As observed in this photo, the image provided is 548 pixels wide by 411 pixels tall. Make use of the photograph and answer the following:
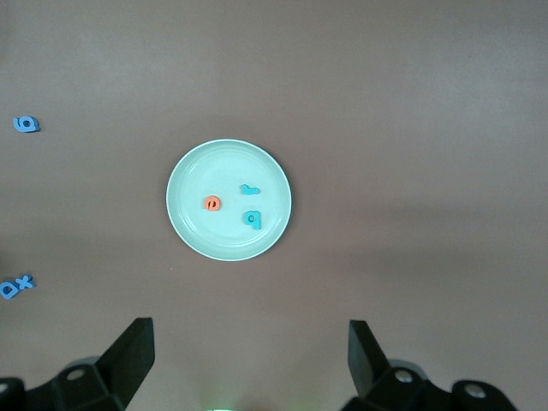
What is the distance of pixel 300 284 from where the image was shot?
586 mm

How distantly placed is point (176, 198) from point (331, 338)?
1.235 ft

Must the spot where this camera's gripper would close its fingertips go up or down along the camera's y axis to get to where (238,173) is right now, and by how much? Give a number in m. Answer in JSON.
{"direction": "up", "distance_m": 0.114}

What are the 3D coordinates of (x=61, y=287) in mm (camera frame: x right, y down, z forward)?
(-390, 146, 595)

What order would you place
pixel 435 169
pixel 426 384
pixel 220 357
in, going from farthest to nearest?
pixel 220 357 > pixel 435 169 > pixel 426 384

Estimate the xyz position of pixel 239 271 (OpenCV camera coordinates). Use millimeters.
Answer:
(-65, 112, 582)

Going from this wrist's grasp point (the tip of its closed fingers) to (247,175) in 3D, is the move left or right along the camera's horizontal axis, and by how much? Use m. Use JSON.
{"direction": "left", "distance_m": 0.035}

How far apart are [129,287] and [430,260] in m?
0.534

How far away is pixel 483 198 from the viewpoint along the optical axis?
1.788ft

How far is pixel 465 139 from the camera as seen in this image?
522 mm

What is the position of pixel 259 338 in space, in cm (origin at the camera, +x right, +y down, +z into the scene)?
(-3.2, 24.5, 61.3)

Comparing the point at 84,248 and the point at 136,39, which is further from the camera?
the point at 84,248

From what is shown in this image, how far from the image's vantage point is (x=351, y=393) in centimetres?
64.0

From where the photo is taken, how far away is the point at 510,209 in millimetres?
549

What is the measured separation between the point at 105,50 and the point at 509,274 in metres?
0.760

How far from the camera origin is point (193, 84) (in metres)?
0.508

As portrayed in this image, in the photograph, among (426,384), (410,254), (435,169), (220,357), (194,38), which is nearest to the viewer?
(426,384)

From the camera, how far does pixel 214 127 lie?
523 mm

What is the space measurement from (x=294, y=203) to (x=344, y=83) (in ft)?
0.666

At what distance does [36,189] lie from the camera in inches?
21.72

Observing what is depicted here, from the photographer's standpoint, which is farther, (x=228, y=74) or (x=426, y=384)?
(x=228, y=74)

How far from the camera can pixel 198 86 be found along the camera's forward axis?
20.04 inches

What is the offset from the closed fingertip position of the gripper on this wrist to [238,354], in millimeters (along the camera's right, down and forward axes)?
(-60, 220, 459)

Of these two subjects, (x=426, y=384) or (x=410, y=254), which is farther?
(x=410, y=254)

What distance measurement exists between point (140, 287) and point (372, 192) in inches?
17.22

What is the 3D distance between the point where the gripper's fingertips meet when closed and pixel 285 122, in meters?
0.406

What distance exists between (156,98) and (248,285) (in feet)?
1.138
